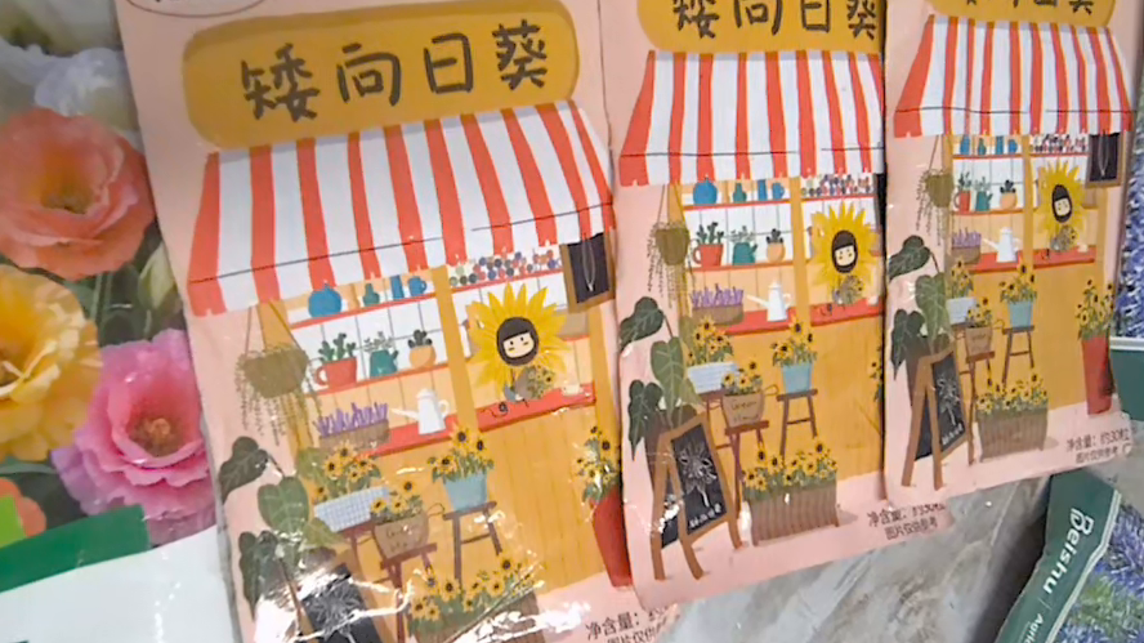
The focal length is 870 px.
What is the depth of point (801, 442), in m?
0.239
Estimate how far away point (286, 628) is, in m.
0.192
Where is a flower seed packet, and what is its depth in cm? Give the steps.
Location: (371, 110)
Endpoints: (197, 353), (611, 273)
Span in pixels = √((611 − 197)² + (353 − 273)²) = 422 px
Actual span ≈ 9.8 cm
Distance from the camera = focal length × actual span ÷ span in pixels = 870 × 9.8 ÷ 422 = 20.2 cm
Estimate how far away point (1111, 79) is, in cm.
27.7
